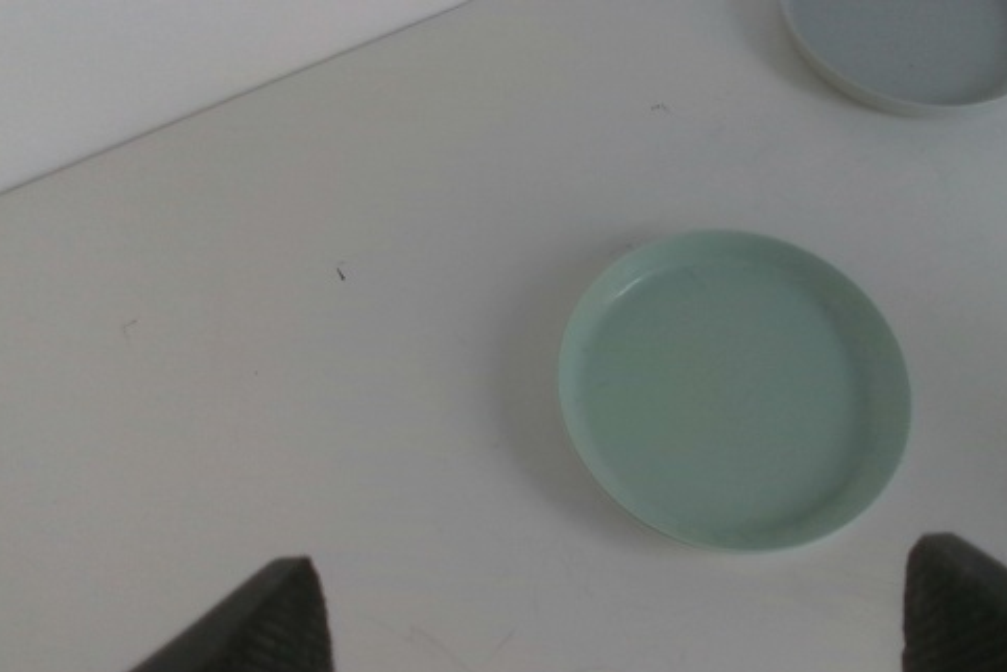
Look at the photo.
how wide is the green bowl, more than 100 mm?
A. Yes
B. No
A

